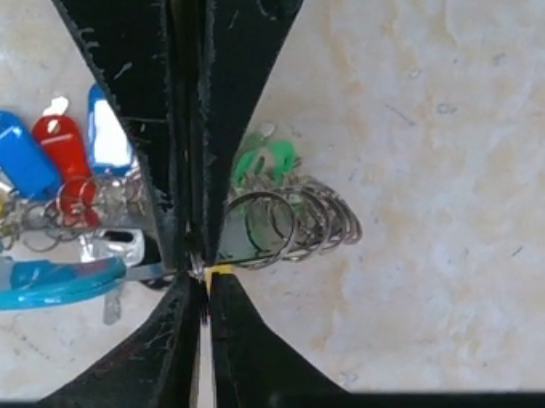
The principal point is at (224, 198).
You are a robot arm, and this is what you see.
- where's the blue tag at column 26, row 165 relative to the fingertips? xyz in inches, axes x right, y down, z forward
= (-3.5, -1.4, 5.6)
- Provide the 3D position vector of the red-tagged key in the camera's frame, axes x right, y down, z forward, in inches.
= (-3.1, -1.1, 11.6)
